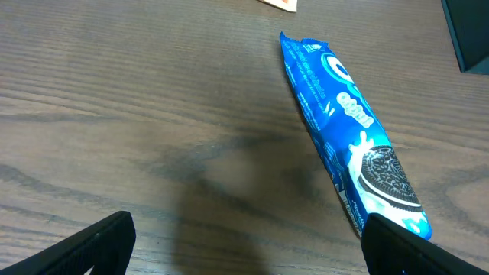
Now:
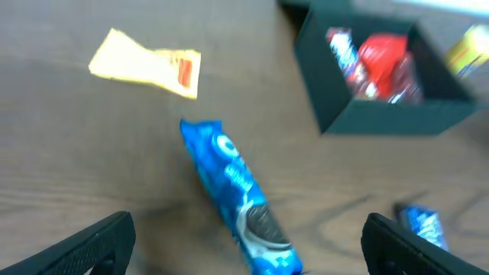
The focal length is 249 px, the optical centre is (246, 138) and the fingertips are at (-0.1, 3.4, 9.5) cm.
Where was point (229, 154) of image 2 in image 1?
[342, 78]
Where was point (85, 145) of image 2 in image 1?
[165, 58]
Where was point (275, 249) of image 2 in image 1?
[401, 207]
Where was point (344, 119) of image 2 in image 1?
out of view
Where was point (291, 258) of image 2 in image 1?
[424, 223]
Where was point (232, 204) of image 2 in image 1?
[344, 140]
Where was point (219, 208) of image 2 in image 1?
[324, 145]
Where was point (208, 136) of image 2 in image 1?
[316, 53]
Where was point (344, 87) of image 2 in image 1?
out of view
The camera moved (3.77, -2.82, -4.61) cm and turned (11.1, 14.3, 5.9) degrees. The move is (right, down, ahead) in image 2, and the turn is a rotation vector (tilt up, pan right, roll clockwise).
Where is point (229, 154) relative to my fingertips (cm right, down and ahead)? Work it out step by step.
In image 1: (342, 78)
Lens distortion: small
Corrected for the turn = (342, 78) rotated by (-11.1, -14.3, -5.9) degrees = (270, 124)
Disparity in x = 270 - 229 = 41 px
Pixels from centre = 270 - 246 = 24 px
Depth = (focal length × move right - pixels from centre × move ahead) / disparity = (249 × 3.77 - 24 × (-4.61)) / 41 = (938.73 - (-110.64)) / 41 = 1049.37 / 41 = 25.6 cm
Right of the camera = (x - centre x) × depth / focal length = (229 - 246) × 25.6 / 249 = -1.7 cm
Down from the camera = (y - centre y) × depth / focal length = (154 - 138) × 25.6 / 249 = 1.6 cm
From the fingertips = (right, down, depth) - fingertips = (-1.7, 1.6, 25.6) - (-0.1, 3.4, 9.5) = (-1.6, -1.8, 16.1) cm
Is that point where the fingertips would close? no
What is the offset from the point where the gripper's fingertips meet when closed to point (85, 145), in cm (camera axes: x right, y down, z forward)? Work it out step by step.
In image 1: (165, 58)
Lens distortion: small
Corrected for the turn = (165, 58) rotated by (-11.1, -14.3, -5.9) degrees = (87, 115)
Disparity in y = 115 - 145 = -30 px
Pixels from centre = 115 - 138 = -23 px
Depth = (focal length × move down - pixels from centre × move ahead) / disparity = (249 × (-2.82) - (-23) × (-4.61)) / (-30) = (-702.18 - 106.03) / (-30) = -808.21 / (-30) = 26.9 cm
Right of the camera ≈ -17.6 cm
Down from the camera ≈ 0.8 cm
From the fingertips = (right, down, depth) - fingertips = (-17.6, 0.8, 26.9) - (-0.1, 3.4, 9.5) = (-17.5, -2.6, 17.4) cm
Is that point where the fingertips would close? no
